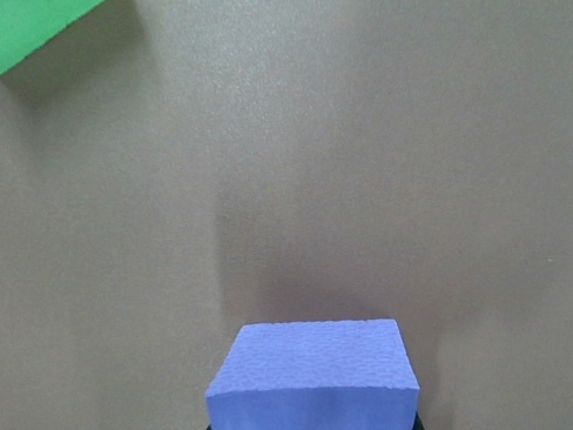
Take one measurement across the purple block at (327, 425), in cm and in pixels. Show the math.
Physical span ≈ 5.3 cm
Endpoints: (211, 425), (411, 425)
Apparent span = 411 − 211 = 200 px
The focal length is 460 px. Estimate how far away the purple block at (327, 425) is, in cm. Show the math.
Distance from the camera = focal length × physical span ÷ apparent span = 460 × 5.3 ÷ 200 = 12.2 cm
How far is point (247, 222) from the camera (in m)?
0.176
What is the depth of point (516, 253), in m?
0.179
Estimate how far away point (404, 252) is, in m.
0.179
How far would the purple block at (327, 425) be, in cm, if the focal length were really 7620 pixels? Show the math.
Distance from the camera = focal length × physical span ÷ apparent span = 7620 × 5.3 ÷ 200 = 201.9 cm
